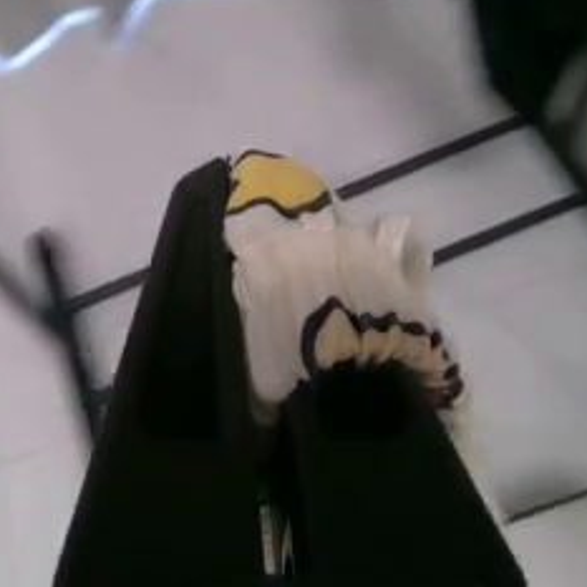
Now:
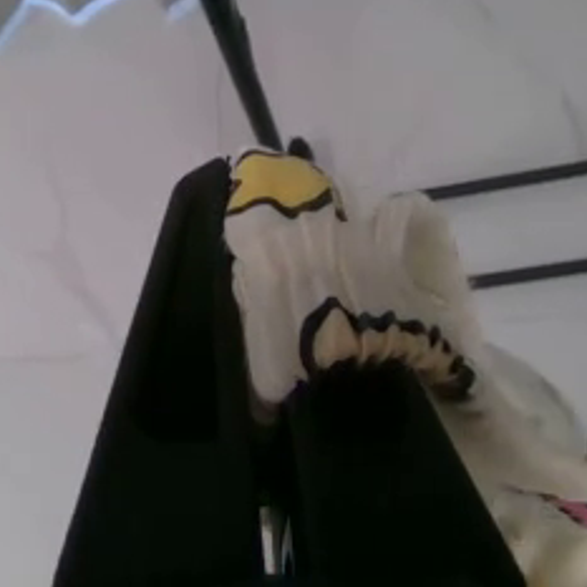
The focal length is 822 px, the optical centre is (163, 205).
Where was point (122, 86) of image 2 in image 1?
out of view
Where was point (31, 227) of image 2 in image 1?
out of view
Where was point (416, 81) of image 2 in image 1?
[148, 151]
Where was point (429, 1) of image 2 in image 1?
[147, 71]
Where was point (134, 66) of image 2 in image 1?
out of view
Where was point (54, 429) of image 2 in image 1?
out of view
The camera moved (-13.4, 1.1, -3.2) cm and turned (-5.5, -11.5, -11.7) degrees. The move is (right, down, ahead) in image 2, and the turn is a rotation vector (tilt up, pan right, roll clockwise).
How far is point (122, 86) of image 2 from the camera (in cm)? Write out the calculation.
In image 1: out of view, so can't triangulate
Estimated depth ≈ 141.8 cm
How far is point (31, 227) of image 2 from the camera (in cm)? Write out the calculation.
In image 1: out of view, so can't triangulate
Estimated depth ≈ 134.3 cm
